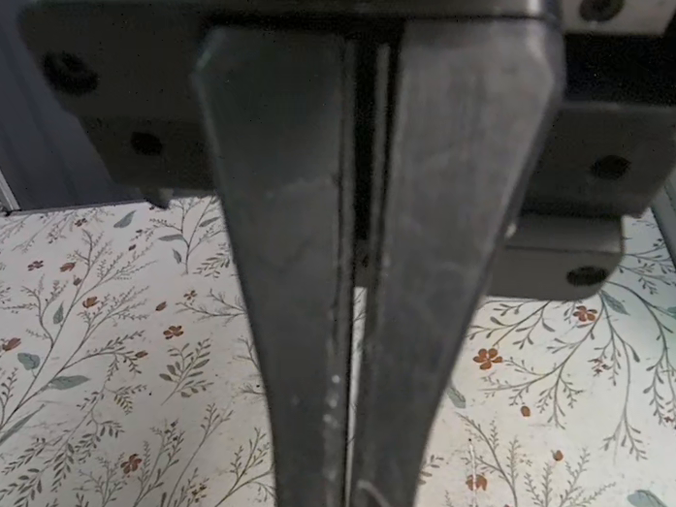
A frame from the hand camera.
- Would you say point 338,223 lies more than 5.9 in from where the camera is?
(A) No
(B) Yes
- (A) No
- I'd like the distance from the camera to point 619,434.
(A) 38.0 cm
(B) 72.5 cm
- (A) 38.0 cm
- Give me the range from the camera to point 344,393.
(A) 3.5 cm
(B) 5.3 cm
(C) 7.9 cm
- (C) 7.9 cm
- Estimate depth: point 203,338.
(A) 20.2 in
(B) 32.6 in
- (A) 20.2 in
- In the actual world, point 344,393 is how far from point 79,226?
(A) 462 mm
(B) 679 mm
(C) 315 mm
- (B) 679 mm
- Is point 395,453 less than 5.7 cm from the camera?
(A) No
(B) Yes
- (A) No
